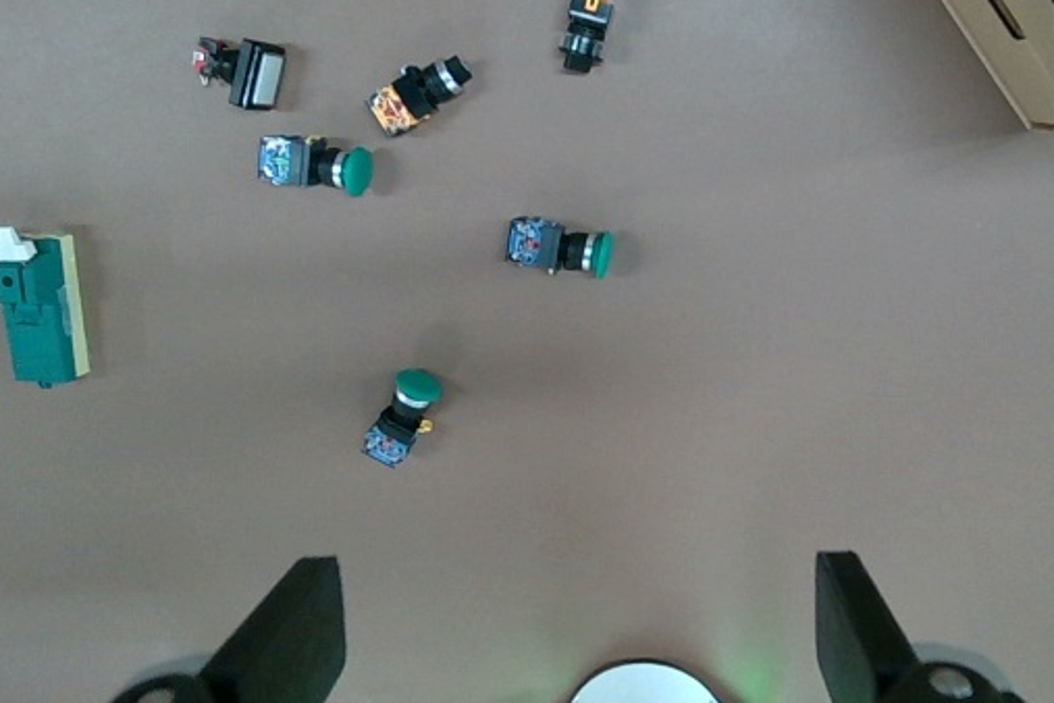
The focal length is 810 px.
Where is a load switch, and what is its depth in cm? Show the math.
Location: (36, 308)
Edge pixels: (24, 232), (44, 387)
Apparent size = √((44 − 24)² + (387 − 232)²) = 156 px
Physical size ≈ 13.0 cm
Depth = focal length × physical size / apparent size = 810 × 13.0 / 156 = 67.5 cm
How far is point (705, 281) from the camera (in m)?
0.650
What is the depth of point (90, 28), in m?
0.621
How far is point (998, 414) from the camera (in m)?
0.666
